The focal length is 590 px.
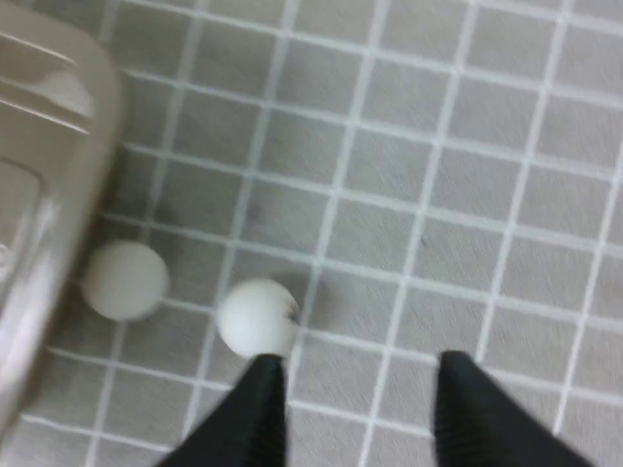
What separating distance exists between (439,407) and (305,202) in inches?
8.47

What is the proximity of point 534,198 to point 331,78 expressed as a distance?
125mm

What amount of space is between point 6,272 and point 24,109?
0.09 metres

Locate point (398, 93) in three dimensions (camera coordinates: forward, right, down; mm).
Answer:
(313, 46, -75)

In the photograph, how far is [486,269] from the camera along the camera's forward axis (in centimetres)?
30.8

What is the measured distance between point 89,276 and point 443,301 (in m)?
0.18

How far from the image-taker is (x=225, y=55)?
32.0cm

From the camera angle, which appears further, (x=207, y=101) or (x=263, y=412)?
(x=207, y=101)

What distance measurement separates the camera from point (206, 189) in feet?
1.04

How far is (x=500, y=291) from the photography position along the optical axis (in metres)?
0.31

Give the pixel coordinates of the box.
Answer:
(85,194)

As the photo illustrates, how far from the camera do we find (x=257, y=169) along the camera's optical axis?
1.040 feet

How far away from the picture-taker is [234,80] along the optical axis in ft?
1.05

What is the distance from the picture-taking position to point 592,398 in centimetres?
30.4

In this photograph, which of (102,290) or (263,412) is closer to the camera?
(263,412)

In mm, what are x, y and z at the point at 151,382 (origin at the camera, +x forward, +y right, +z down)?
(319, -85, 80)

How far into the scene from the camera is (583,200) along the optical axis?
30.6 cm

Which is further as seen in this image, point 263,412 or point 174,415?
point 174,415
